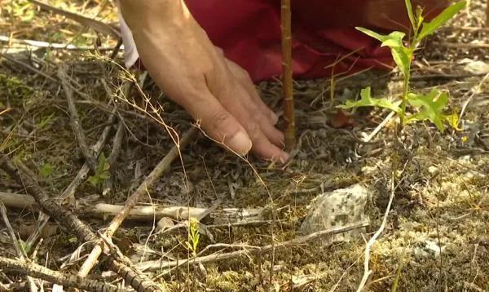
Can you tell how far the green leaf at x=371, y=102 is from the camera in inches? 30.2
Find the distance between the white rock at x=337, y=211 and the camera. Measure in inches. 31.3
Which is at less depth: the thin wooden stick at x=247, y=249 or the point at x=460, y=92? thin wooden stick at x=247, y=249
